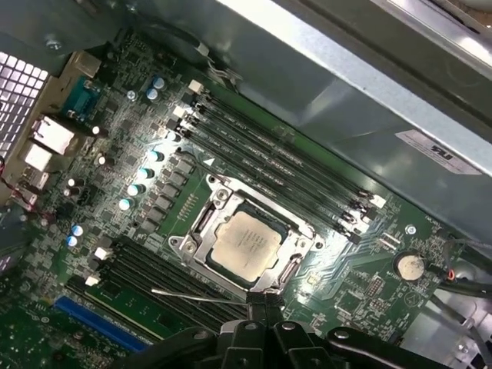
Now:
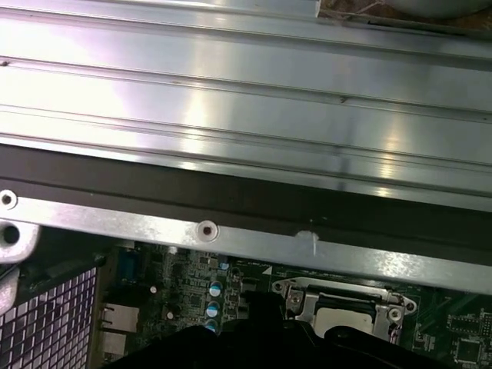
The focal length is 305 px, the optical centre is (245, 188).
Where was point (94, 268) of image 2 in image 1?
[45, 72]
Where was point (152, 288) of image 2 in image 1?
[95, 128]
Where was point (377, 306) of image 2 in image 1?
[290, 231]
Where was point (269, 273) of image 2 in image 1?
[209, 164]
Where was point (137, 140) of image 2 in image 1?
out of view
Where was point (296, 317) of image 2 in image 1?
[215, 211]
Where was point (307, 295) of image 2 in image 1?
[233, 195]
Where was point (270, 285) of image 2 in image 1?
[205, 175]
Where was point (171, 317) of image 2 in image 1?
[102, 162]
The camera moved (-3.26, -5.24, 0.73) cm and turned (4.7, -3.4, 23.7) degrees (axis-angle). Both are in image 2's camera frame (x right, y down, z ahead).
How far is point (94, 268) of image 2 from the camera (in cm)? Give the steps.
In image 1: (45, 72)
Lens distortion: small
Without the rotation = (45, 72) rotated by (-4.7, 3.4, -23.7) degrees = (50, 184)
Parallax in y = 184 - 268 = -84 px
Pixels from centre = 184 - 188 = -4 px
Depth = (focal length * move down - pixels from centre * move ahead) / parallax = (305 * (-5.24) - (-4) * 0.73) / (-84) = (-1598.2 - (-2.92)) / (-84) = -1595.28 / (-84) = 19.0 cm
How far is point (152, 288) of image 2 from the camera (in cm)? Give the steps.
In image 1: (95, 128)
Lens distortion: small
Without the rotation = (95, 128) rotated by (-4.7, 3.4, -23.7) degrees = (111, 214)
Parallax in y = 214 - 288 = -74 px
Pixels from centre = 214 - 188 = 26 px
Depth = (focal length * move down - pixels from centre * move ahead) / parallax = (305 * (-5.24) - 26 * 0.73) / (-74) = (-1598.2 - 18.98) / (-74) = -1617.18 / (-74) = 21.9 cm
